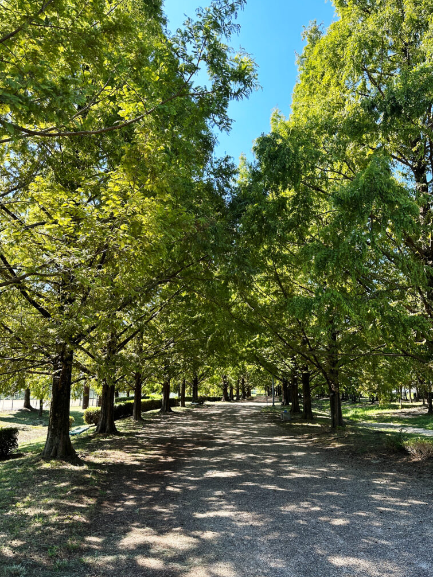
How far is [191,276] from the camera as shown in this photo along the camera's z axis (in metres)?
8.50

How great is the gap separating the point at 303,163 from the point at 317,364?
27.0ft

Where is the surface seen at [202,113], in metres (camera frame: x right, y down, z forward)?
(-0.22, -2.73, 5.50)

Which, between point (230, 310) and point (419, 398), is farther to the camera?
point (419, 398)

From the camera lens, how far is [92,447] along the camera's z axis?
11020mm

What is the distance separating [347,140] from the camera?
766 cm

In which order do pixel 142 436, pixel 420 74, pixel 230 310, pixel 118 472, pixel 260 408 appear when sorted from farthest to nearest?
pixel 260 408 > pixel 142 436 > pixel 230 310 > pixel 118 472 > pixel 420 74

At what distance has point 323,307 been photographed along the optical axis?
6.88 metres

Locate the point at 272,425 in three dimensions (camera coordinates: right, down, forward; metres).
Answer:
(2.92, 7.13, 17.90)

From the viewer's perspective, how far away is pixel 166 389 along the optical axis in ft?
79.8

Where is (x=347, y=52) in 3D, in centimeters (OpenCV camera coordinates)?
(290, -522, 775)

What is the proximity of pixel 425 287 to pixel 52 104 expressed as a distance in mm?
7367

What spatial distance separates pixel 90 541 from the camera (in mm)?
4364

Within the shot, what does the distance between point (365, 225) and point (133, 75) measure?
4.47m

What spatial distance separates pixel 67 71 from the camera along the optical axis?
435cm

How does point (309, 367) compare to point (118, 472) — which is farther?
point (309, 367)

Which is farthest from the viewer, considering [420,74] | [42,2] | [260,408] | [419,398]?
[419,398]

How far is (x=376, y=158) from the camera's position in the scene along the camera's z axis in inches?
243

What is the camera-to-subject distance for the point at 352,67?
746 centimetres

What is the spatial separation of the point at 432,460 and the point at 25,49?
1048cm

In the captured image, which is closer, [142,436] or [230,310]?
[230,310]

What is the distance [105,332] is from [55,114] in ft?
20.3

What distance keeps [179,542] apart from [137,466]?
4.99 metres
